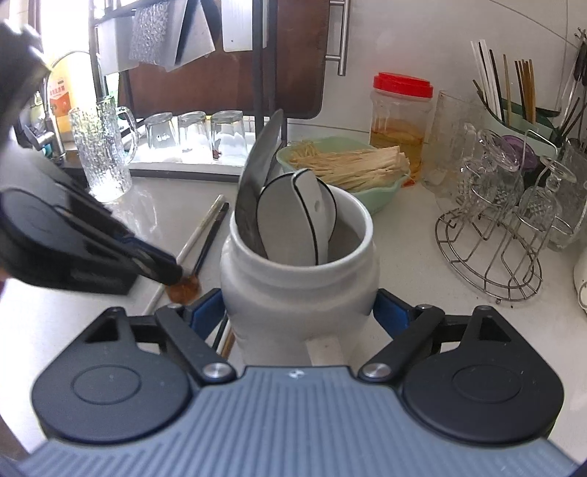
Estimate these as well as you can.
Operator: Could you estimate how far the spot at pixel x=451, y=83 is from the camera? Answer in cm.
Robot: That's 36.3cm.
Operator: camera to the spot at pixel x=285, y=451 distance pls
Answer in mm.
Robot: Estimated at 33mm.
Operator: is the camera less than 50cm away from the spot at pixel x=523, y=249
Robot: Yes
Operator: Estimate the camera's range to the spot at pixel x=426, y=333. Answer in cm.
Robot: 7.2cm.
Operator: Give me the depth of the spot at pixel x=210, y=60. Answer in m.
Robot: About 0.364m from the camera.
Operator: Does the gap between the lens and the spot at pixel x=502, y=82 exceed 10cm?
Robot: Yes
